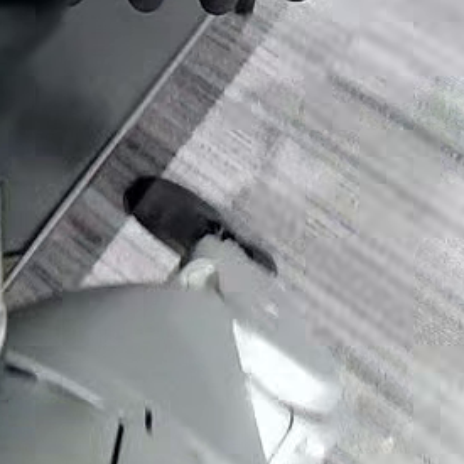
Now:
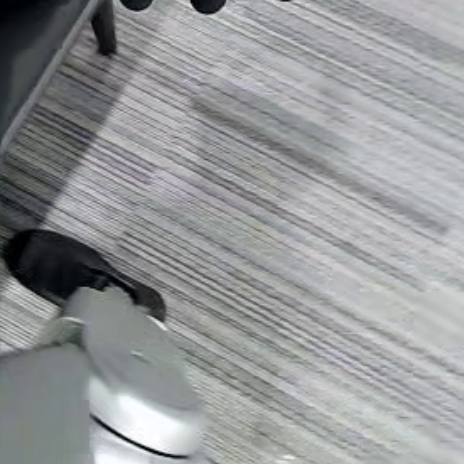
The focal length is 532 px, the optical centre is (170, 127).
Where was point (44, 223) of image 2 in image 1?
[165, 171]
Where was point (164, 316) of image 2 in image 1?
[276, 279]
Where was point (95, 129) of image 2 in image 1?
[222, 87]
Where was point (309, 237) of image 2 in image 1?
[439, 227]
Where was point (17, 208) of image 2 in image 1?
[142, 153]
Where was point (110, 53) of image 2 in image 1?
[246, 13]
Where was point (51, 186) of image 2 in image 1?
[175, 136]
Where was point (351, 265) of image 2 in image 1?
out of view
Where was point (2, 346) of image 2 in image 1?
[117, 280]
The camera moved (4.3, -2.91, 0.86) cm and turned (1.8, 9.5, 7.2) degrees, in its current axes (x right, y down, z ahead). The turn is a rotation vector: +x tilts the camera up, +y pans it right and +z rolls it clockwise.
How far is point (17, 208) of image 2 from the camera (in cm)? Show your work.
In image 1: (142, 153)
Lens distortion: small
With the camera's turn undone = (142, 153) rotated by (-1.8, -9.5, -7.2) degrees = (57, 180)
Parallax in x = 57 − 17 = 40 px
Pixels from centre = 57 − 170 = -113 px
Depth = (focal length × move right − pixels from centre × move ahead) ÷ parallax = (532 × 4.3 − (-113) × 0.86) ÷ 40 = (2287.6 − (-97.18)) ÷ 40 = 2384.78 ÷ 40 = 59.6 cm
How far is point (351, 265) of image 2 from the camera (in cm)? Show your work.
In image 1: out of view, so can't triangulate
Depth ≈ 58.7 cm
